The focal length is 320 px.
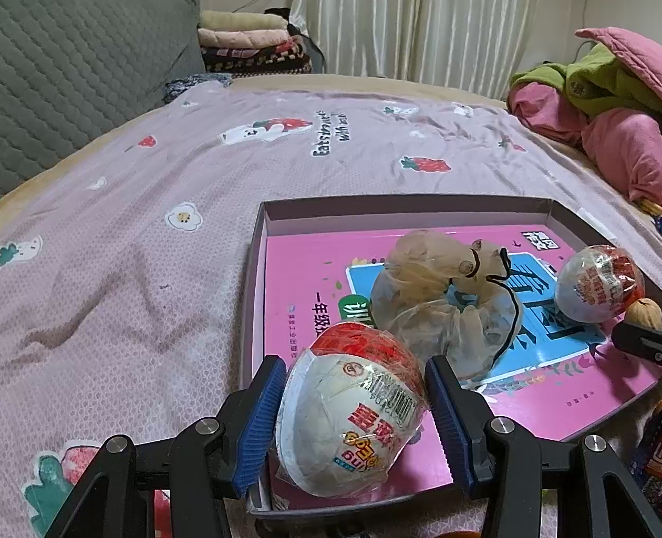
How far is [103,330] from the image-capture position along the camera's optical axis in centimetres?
18.0

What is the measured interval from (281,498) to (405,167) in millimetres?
395

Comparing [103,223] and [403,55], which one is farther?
[403,55]

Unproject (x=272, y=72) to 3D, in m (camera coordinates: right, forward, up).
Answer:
(-0.350, 1.568, 1.105)

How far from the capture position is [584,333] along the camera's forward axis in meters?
0.169

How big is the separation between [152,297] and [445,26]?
9.540 ft

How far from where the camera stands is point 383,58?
2.225 meters

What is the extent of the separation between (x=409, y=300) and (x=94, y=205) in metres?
0.355

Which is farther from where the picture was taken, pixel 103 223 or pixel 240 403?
pixel 103 223

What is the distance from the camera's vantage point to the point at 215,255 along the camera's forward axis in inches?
9.45

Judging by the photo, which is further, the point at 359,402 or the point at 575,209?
the point at 575,209

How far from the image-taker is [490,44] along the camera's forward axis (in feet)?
6.816

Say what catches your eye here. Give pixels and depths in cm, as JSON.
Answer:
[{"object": "plastic-wrapped red-and-white toy egg", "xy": [351, 418], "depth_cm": 9.0}, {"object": "shallow purple tray", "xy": [254, 296], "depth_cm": 18.0}]

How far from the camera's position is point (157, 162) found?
386 mm

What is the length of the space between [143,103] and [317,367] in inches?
45.38

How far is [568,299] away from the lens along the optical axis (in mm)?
174

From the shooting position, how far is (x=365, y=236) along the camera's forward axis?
26.5 centimetres

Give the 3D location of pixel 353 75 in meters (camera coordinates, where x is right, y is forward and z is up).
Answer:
(0.160, 2.373, 1.626)
